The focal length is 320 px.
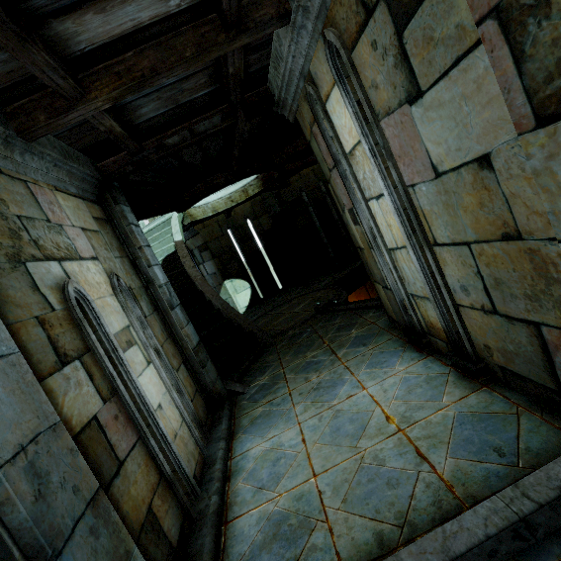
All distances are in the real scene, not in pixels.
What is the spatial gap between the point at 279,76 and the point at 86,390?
4.28 m

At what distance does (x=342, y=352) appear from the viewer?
5.33m

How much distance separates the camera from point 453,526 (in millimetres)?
1951

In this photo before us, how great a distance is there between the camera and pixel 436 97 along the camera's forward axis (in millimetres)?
2146

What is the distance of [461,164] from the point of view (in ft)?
7.30

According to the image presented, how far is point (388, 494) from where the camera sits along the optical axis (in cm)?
253

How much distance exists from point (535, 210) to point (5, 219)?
3.75m

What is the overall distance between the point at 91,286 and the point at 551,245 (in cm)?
385

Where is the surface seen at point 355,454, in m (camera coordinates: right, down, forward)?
(0.72, 1.67, 3.08)

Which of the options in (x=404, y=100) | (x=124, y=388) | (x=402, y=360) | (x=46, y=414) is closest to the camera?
(x=46, y=414)

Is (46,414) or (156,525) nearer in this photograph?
(46,414)

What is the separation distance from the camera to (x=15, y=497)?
142cm

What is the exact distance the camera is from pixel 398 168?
116 inches

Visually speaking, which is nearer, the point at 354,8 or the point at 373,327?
the point at 354,8

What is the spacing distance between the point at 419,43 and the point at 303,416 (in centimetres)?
393

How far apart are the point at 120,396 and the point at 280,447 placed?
1904 mm

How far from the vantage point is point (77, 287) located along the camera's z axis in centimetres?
295

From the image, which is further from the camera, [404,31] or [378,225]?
[378,225]

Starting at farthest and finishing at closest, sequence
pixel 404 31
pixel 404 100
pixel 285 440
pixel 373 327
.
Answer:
pixel 373 327, pixel 285 440, pixel 404 100, pixel 404 31

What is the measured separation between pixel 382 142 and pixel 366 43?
79 centimetres

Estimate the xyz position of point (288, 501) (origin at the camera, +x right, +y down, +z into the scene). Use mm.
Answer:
(72, 2012, 2919)

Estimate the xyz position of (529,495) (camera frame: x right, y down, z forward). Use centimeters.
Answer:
(149, 128, 192)

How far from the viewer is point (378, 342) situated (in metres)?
5.08
